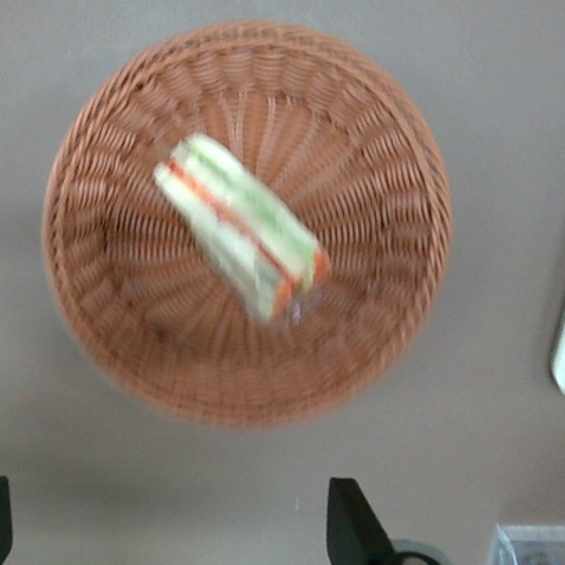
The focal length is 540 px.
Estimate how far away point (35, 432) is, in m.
0.502
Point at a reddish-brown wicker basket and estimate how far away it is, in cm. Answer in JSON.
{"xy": [303, 107], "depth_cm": 39.4}
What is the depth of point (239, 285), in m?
0.376
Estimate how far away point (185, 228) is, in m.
0.422
